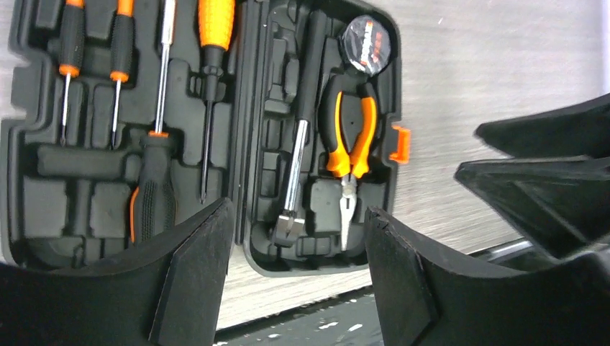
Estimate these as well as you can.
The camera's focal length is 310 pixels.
**Question:** How far to go forward till I'm level with the pliers?
**Answer:** Approximately 111 millimeters.

**Question:** Along the gripper's forward direction, how far do the fingertips have left to the case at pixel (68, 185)?
**Answer:** 48 millimeters or so.

**Question:** Please report the left/right offset of the pliers from the gripper.
**Answer:** Maybe 44 millimeters to the right.

**Question:** How far across, left or right, is the case from the jaws?
**Answer:** My estimate is 159 millimeters to the left.

